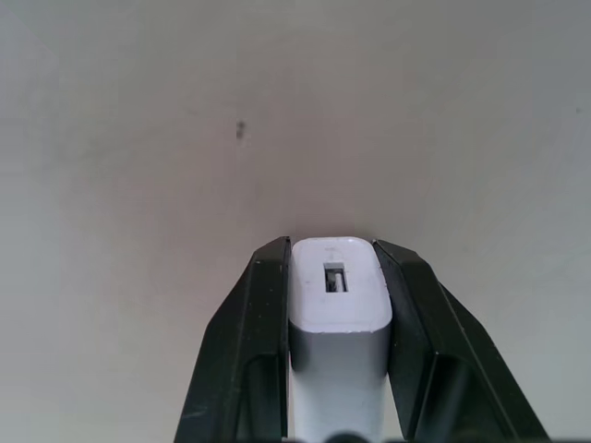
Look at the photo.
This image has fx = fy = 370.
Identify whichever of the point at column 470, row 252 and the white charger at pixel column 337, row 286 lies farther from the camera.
The point at column 470, row 252.
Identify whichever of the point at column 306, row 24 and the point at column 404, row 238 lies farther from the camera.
The point at column 404, row 238.
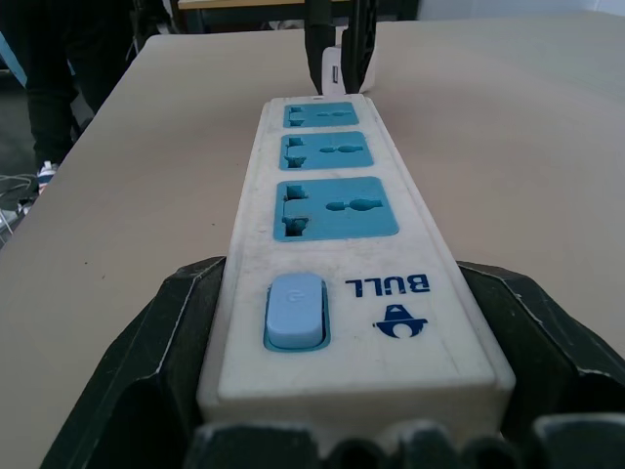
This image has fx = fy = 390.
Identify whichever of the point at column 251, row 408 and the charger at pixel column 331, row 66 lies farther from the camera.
The charger at pixel column 331, row 66.
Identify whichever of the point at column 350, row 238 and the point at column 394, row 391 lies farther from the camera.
The point at column 350, row 238.
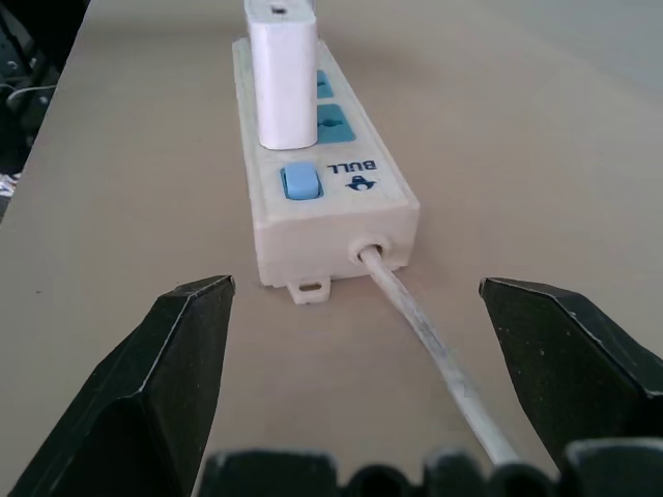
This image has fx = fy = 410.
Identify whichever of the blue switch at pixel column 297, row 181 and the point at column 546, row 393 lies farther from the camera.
The blue switch at pixel column 297, row 181.
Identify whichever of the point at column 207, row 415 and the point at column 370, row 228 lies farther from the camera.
The point at column 370, row 228.
